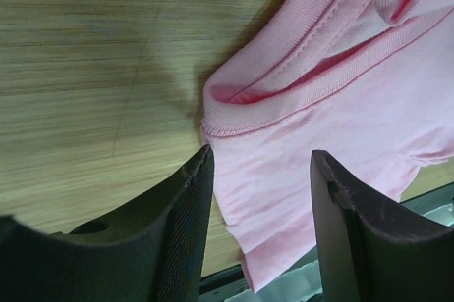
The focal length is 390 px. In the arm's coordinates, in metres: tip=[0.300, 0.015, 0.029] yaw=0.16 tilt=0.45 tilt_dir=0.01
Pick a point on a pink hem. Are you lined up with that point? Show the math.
Pink hem: at (282, 212)
Spot straight below the gripper: (254, 134)
Gap right in the image: about 0.022 m
Gap up in the image: about -0.130 m
Image right, in the arm's axes = (cos(yaw), sin(yaw)) = (cos(0.16), sin(0.16)) = (0.987, 0.159)
Image up, in the arm's axes = (-sin(yaw), cos(yaw)) = (-0.159, 0.987)
Move = gap right * image right + gap up * image up = 0.022 * (0.987, 0.159) + (-0.130) * (-0.159, 0.987) = (0.042, -0.125) m
New position = tip + move = (0.300, 0.015) + (0.042, -0.125) = (0.342, -0.110) m
Distance to move = sqrt(0.042^2 + (-0.125)^2) = 0.132 m
Lined up (within 0.02 m)? 0.132 >= 0.02, so no
